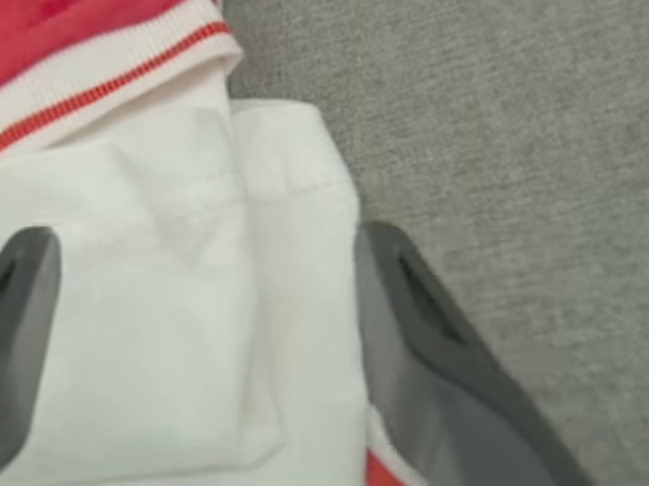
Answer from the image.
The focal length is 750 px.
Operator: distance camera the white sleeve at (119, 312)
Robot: About 11.5 centimetres.
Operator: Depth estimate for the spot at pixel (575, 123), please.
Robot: Roughly 13.4 centimetres from the viewpoint.
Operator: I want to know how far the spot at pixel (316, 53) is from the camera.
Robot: The depth is 15.2 centimetres.
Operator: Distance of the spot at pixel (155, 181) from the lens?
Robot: About 11.7 centimetres.
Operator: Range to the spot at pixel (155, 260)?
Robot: The camera is 11.5 centimetres from the spot at pixel (155, 260).
